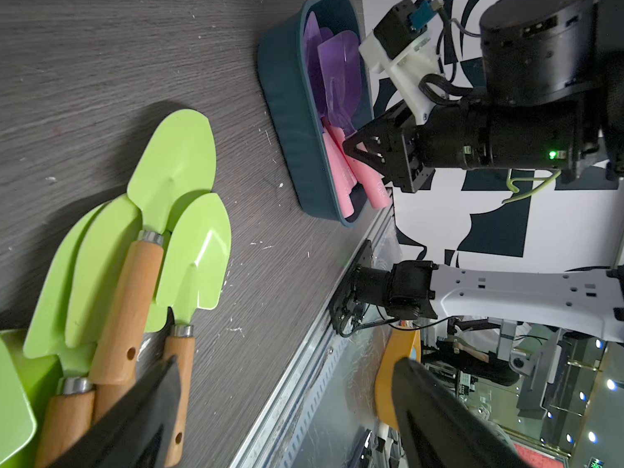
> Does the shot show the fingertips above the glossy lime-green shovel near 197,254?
no
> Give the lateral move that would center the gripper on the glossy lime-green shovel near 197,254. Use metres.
0.071 m to the left
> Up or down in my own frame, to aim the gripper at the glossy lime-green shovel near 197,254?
down
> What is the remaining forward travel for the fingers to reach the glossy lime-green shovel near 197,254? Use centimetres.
13.7 cm
